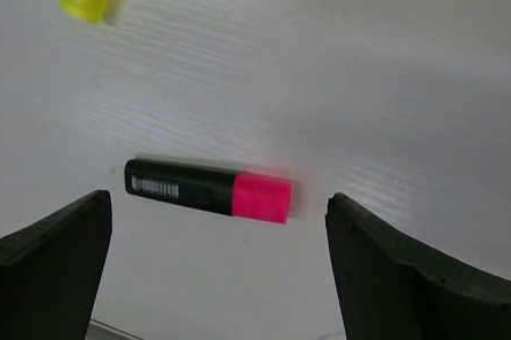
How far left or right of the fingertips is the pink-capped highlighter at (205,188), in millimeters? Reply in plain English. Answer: Lining my fingers up with the pink-capped highlighter at (205,188) takes a sideways move of 12 mm left.
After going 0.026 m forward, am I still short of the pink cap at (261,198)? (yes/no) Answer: Yes.
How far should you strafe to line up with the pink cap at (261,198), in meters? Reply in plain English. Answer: The side-to-side move that centers the gripper on the pink cap at (261,198) is 0.021 m right.
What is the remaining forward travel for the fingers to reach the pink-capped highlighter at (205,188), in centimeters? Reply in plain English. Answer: The fingertips would draw level with the pink-capped highlighter at (205,188) after a forward move of 7.1 cm.
